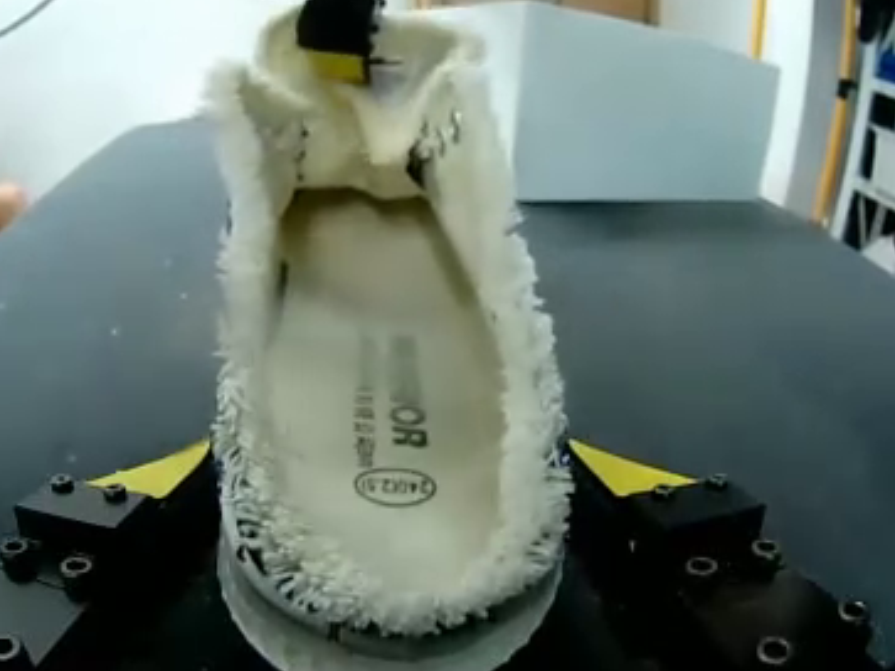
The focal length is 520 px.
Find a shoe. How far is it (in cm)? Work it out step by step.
Pixel: (410, 460)
Edges: (224, 359), (554, 354)
Size in pixels = √((554 − 224)² + (359 − 354)²) = 330 px
True size ≈ 6.8 cm
Distance from the camera = focal length × true size ÷ size in pixels = 520 × 6.8 ÷ 330 = 10.7 cm
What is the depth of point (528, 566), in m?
0.077
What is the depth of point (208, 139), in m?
0.524
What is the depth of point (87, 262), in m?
0.248
